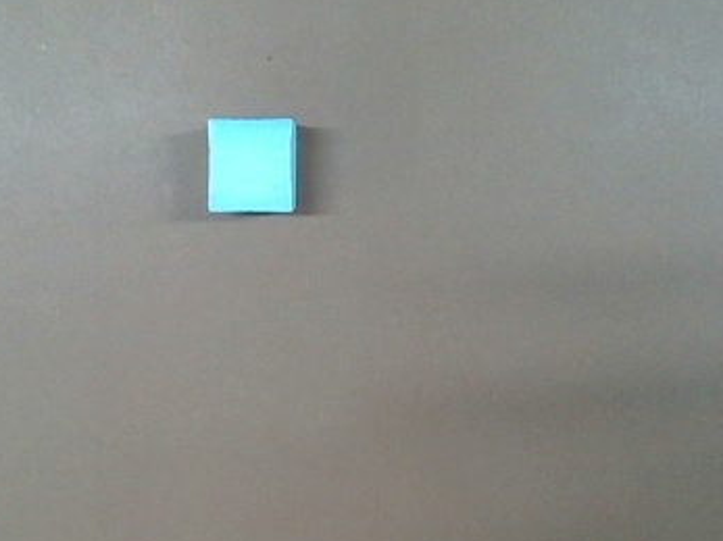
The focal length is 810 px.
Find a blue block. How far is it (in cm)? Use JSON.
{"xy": [253, 165], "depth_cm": 54.7}
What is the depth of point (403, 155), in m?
0.592
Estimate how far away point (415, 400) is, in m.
0.632
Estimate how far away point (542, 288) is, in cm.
60.7
